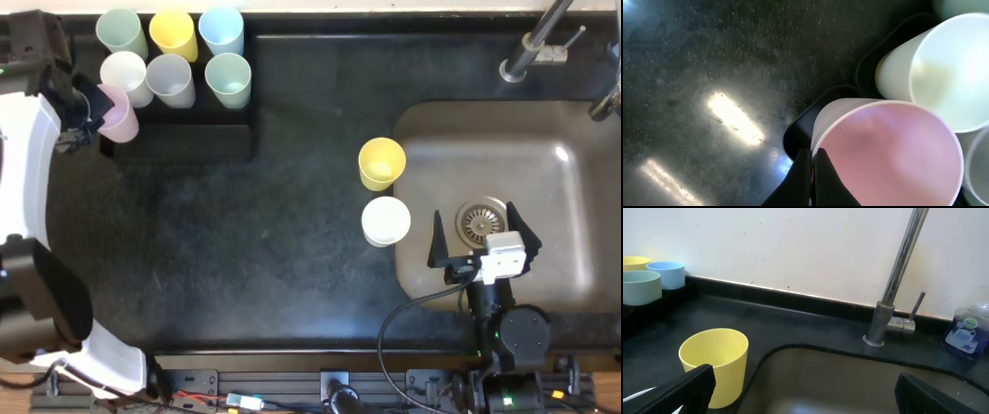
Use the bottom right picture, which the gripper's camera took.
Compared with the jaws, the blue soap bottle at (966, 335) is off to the right.
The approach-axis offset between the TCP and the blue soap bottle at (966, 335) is 25.5cm.
